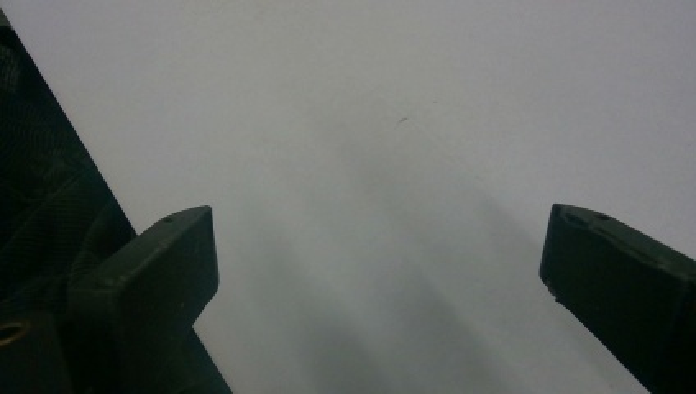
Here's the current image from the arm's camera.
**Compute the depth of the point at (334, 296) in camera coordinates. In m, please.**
0.13 m

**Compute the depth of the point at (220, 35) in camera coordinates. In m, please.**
0.19 m

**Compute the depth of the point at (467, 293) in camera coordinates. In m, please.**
0.13 m

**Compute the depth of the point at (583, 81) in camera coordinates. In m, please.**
0.18 m

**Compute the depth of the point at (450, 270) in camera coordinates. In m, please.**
0.13 m

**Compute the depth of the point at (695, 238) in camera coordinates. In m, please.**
0.14 m

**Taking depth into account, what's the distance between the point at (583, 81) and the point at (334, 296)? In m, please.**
0.16 m

